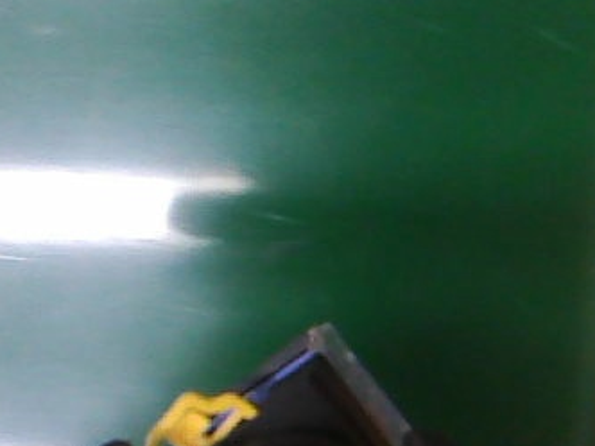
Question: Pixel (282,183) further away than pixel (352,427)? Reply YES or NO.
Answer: YES

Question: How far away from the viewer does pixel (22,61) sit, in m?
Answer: The estimated depth of pixel (22,61) from the camera is 0.231 m.

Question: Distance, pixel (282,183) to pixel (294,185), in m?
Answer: Pixel (282,183) and pixel (294,185) are 0.003 m apart.

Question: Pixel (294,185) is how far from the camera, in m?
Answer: Pixel (294,185) has a depth from the camera of 0.235 m.

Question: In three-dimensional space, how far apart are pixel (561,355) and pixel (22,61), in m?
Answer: The estimated distance from pixel (22,61) to pixel (561,355) is 0.163 m.

